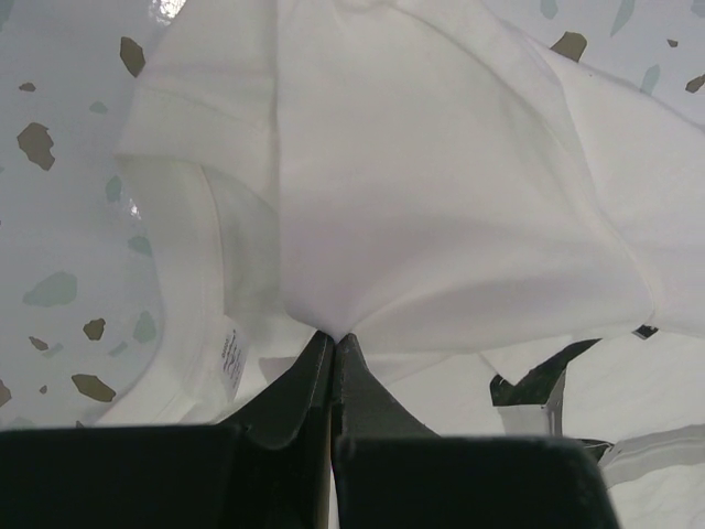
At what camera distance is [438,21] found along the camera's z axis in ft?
0.513

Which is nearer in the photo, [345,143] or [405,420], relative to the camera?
[405,420]

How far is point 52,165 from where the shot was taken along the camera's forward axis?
0.164 m

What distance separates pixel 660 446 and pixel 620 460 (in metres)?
0.029

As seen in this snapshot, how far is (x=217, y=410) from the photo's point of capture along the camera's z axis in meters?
0.207

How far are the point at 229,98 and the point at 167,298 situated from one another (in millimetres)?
89

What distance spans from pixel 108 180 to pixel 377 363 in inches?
5.50

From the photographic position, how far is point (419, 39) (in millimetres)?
160

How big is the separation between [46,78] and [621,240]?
0.249 meters

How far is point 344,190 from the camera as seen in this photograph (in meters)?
0.173

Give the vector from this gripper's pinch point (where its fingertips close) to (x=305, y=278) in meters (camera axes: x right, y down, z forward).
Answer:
(-0.014, -0.020, 0.028)

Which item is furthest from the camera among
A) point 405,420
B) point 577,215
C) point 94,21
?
point 577,215

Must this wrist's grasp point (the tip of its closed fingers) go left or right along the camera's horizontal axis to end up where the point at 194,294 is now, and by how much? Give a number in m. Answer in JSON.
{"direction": "left", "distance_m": 0.063}

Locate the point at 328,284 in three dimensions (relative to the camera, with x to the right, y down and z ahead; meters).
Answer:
(-0.013, 0.007, 0.179)

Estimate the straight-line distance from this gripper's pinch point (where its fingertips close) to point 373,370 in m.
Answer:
0.069

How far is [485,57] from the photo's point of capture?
160mm

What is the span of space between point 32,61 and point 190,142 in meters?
0.060

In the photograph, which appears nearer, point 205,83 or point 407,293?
point 205,83

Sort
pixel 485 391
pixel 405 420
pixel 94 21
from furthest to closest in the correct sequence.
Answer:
1. pixel 485 391
2. pixel 94 21
3. pixel 405 420

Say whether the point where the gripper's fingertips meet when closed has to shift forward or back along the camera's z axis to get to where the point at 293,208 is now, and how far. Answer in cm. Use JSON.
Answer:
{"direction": "forward", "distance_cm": 2.2}

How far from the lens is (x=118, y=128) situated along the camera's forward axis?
16.3 cm

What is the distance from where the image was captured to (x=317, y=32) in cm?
15.4

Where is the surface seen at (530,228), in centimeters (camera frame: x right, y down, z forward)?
(7.5, -1.7, 18.9)

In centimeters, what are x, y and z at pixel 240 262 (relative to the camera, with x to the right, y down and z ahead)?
(-5.2, -0.2, 18.7)

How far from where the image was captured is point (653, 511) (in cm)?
31.3

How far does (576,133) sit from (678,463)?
0.854 feet
